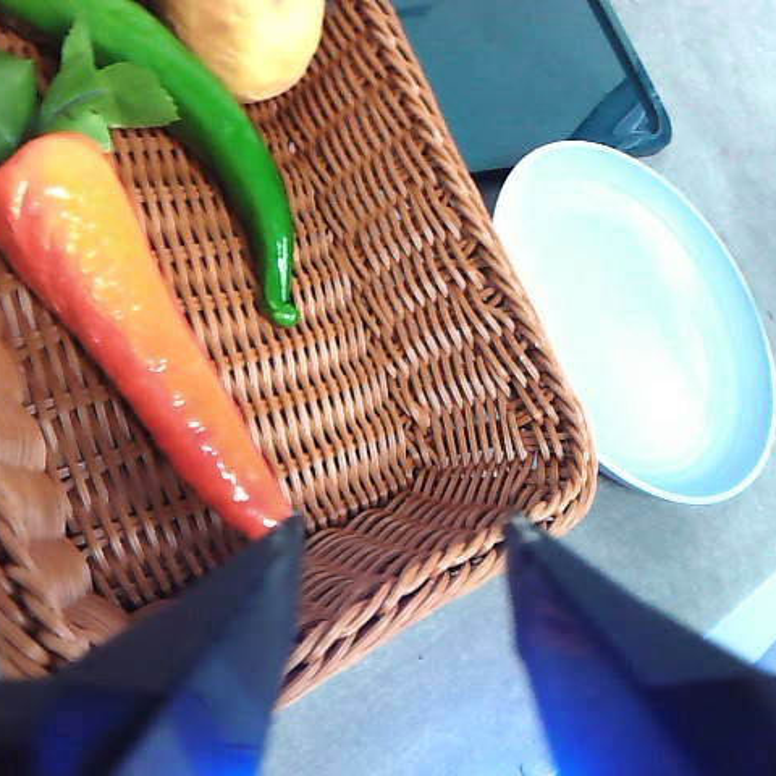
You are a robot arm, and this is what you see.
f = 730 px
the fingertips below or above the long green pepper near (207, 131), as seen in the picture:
below
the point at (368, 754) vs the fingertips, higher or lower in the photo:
lower
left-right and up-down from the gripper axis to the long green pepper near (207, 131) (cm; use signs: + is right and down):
[-7.1, -6.5]
